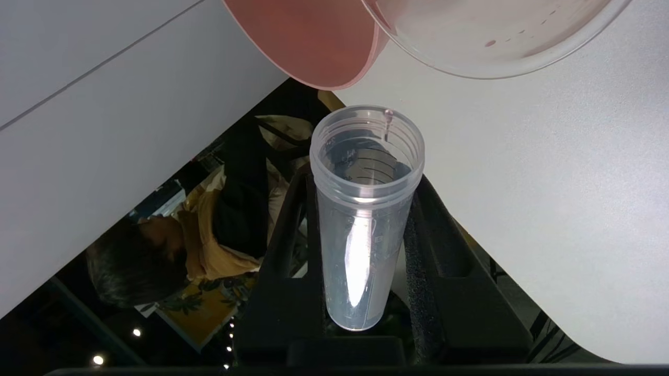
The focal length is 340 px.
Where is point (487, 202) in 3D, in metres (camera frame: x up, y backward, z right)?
(-0.017, -0.324, 0.151)

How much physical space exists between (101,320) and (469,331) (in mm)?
3379

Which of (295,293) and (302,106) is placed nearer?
(295,293)

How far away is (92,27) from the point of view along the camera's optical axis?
0.291 metres

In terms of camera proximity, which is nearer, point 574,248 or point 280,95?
point 574,248

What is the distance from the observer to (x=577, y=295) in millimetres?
321

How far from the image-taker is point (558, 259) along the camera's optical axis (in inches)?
12.04

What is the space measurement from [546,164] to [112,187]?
58.1 cm

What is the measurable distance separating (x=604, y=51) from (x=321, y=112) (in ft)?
3.131

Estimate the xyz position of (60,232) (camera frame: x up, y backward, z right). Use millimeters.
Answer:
(-73, -515, -417)

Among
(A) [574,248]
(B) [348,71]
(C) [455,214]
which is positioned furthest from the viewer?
(C) [455,214]

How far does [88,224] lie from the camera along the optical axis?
0.561 meters

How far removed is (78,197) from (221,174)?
46.3 centimetres

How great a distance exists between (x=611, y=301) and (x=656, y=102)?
205 mm

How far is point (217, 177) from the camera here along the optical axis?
938 mm

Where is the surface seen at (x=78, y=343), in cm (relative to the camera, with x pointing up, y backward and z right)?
(-122.5, -258.0, -195.5)

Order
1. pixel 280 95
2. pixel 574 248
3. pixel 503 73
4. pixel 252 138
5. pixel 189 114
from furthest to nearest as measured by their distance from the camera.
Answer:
pixel 280 95 → pixel 252 138 → pixel 189 114 → pixel 574 248 → pixel 503 73

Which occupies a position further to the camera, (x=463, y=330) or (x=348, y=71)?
(x=348, y=71)

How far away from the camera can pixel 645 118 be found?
178 millimetres

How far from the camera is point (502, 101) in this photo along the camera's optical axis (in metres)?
0.235

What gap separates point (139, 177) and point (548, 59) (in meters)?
0.627

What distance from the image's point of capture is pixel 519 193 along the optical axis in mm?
284

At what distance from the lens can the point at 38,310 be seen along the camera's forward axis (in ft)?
8.185
